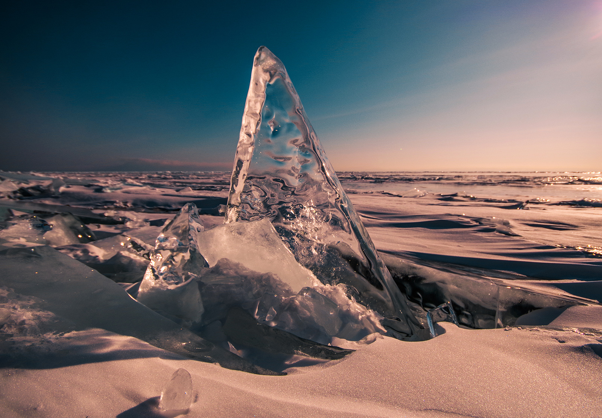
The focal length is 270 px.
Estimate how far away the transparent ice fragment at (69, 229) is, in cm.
158.1
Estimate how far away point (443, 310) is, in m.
0.98
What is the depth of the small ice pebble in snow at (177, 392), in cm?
45.6
